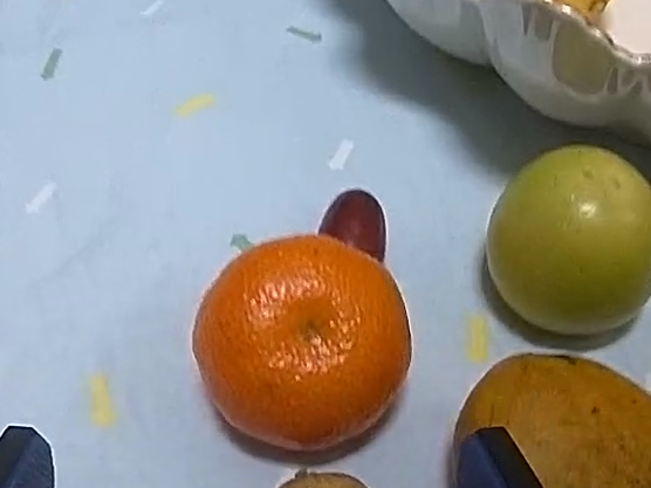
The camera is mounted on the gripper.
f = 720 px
true width of the orange at (305, 335) = 2 inches
est. distance the green round fruit at (577, 229) to the orange at (305, 335) = 3 inches
estimated depth of the orange at (305, 335) = 6 inches
farther item, the green round fruit at (577, 229) vs the pale blue cloth at (89, 76) = the pale blue cloth
